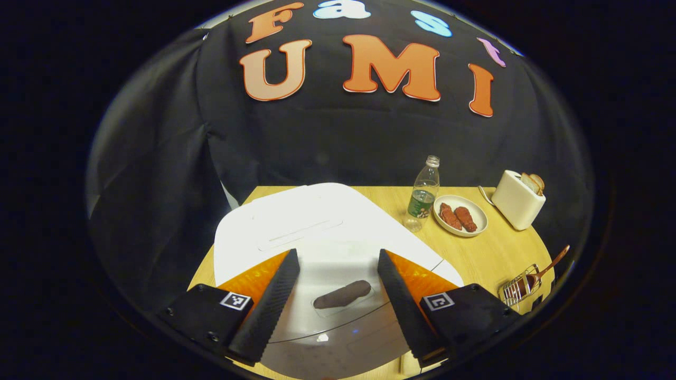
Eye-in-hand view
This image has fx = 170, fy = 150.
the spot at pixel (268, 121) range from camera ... 0.58 metres
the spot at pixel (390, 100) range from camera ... 0.48 metres
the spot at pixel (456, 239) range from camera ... 0.36 metres
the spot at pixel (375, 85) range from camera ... 0.45 metres
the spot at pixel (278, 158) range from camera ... 0.69 metres
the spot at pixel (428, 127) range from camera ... 0.53 metres
